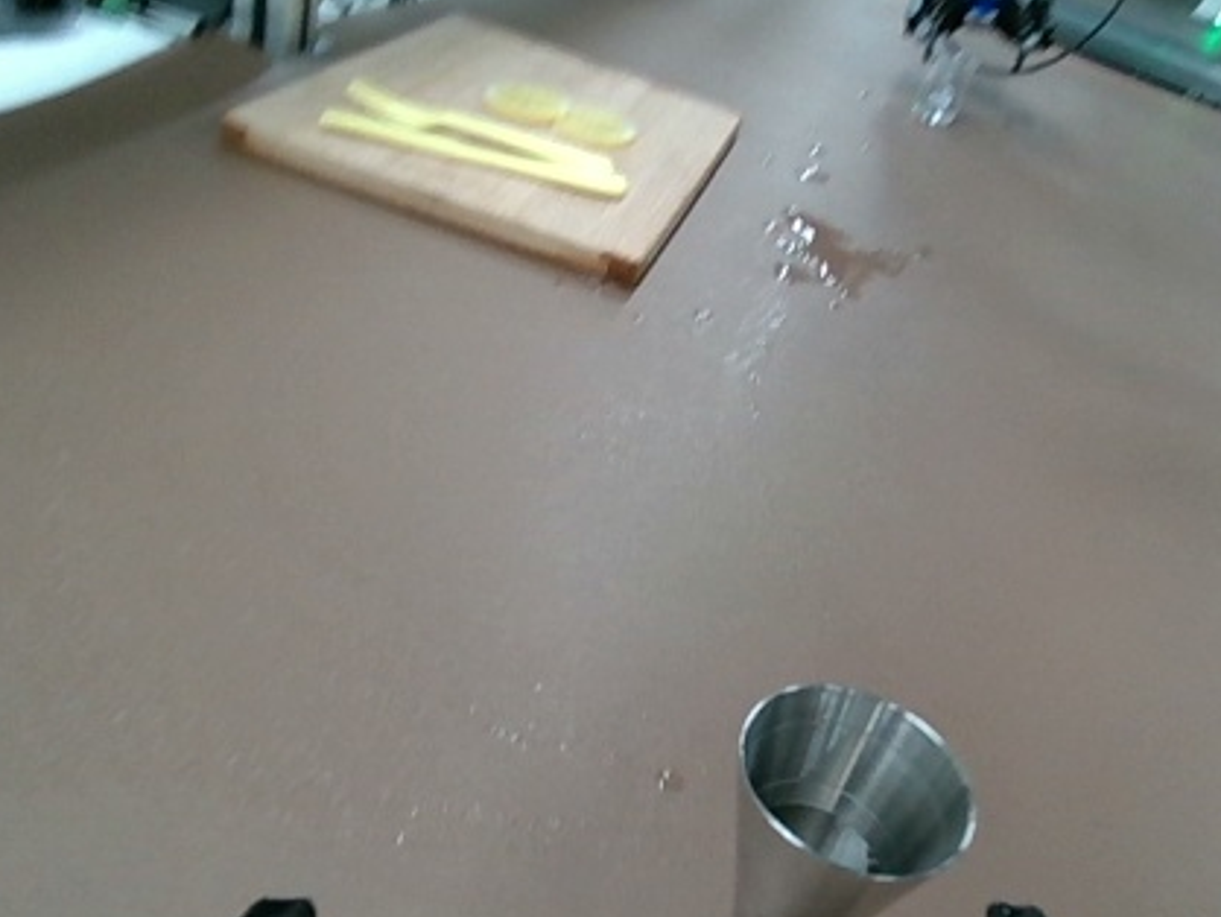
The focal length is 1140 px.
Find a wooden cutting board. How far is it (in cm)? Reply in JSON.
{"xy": [454, 59], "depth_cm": 78.4}
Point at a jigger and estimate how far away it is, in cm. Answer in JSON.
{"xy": [854, 792], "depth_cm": 23.5}
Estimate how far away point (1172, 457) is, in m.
0.66
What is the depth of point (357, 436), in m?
0.45
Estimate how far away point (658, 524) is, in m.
0.46
